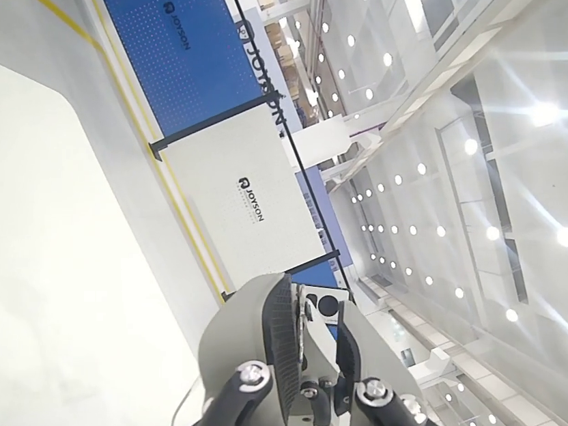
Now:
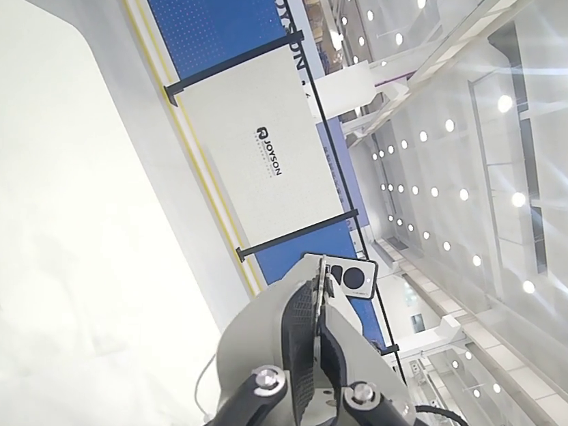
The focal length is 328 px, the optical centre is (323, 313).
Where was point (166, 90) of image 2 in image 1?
[151, 147]
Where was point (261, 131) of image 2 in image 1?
[243, 181]
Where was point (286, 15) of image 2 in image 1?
[263, 76]
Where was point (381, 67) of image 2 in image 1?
[355, 119]
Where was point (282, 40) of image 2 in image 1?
[260, 99]
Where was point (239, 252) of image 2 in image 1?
[224, 296]
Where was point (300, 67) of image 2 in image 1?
[278, 122]
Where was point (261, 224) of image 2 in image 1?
[245, 267]
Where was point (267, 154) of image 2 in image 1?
[249, 202]
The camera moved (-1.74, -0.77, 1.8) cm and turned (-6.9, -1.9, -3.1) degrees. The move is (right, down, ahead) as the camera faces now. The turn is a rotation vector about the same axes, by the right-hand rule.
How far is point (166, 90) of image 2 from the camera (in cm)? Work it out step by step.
Match in image 1: (151, 147)
Lens distortion: too large to triangulate
Depth ~ 253.2 cm
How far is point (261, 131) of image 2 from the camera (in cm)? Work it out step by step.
Match in image 1: (243, 181)
Lens distortion: small
Corrected for the turn = (243, 181) rotated by (6.9, 1.9, 3.1) degrees = (259, 130)
Parallax in x = 259 - 261 = -2 px, too small to triangulate
Depth ~ 265.2 cm
